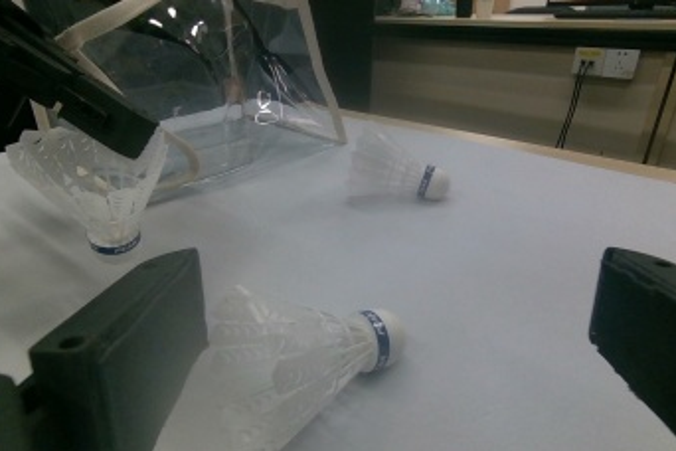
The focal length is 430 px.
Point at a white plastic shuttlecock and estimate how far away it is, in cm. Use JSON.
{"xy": [386, 173], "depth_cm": 33.5}
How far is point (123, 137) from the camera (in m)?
0.210
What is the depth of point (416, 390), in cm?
18.1
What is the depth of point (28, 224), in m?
0.327
